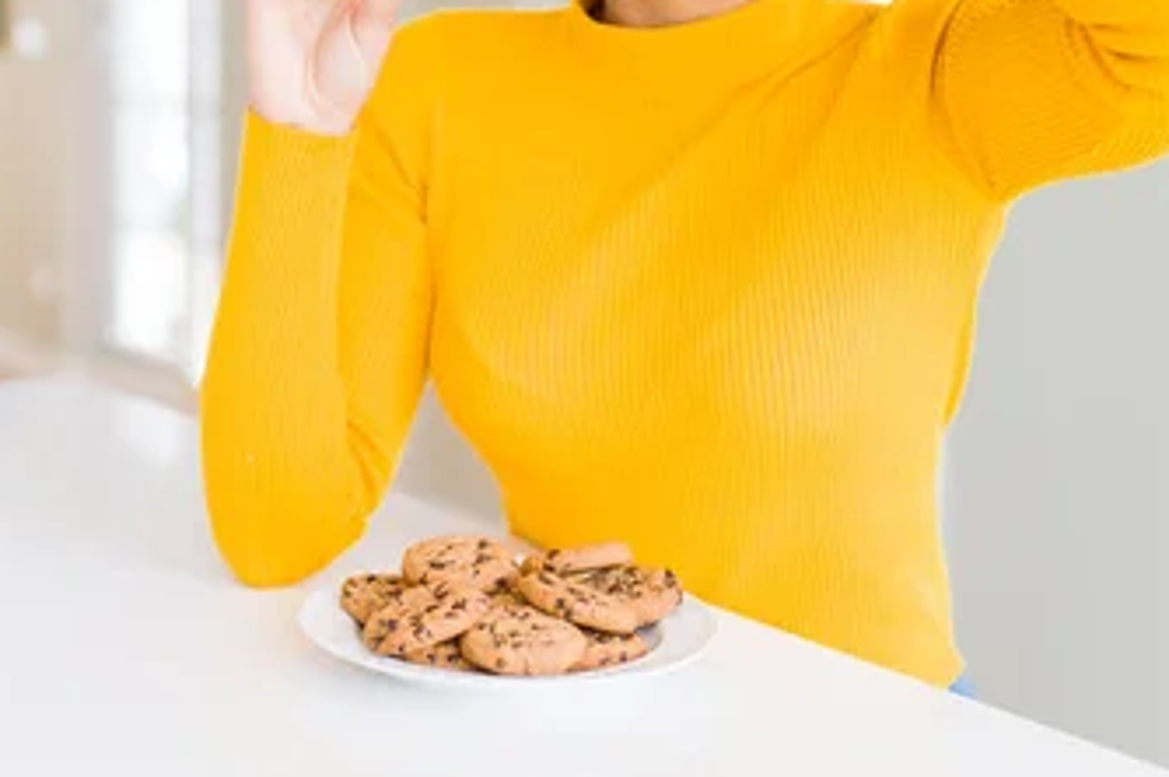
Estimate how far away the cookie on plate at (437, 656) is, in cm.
94.0
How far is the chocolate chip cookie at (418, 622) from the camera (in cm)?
96.1
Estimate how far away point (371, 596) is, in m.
1.02
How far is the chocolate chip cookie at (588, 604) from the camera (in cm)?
99.2
